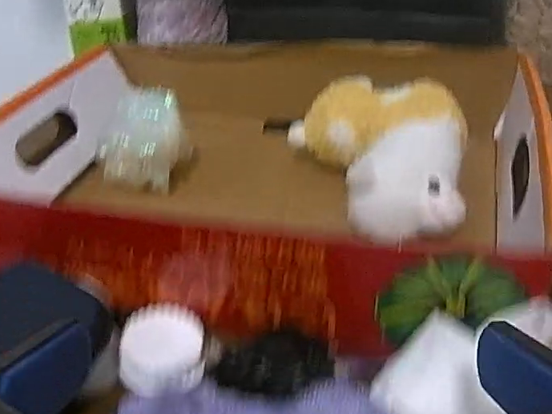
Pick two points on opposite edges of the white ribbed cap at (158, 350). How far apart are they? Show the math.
Real size ≈ 3.6 cm
Endpoints: (119, 350), (203, 350)
Size in pixels = 203 - 119 = 84 px
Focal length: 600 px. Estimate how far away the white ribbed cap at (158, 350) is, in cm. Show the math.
Distance = focal length · real size / size in pixels = 600 · 3.6 / 84 = 25.7 cm
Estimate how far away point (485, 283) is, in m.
0.21
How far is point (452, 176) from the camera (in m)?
0.31
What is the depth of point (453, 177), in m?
0.31
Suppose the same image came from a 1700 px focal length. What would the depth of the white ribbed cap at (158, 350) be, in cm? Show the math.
Distance = focal length · real size / size in pixels = 1700 · 3.6 / 84 = 72.9 cm
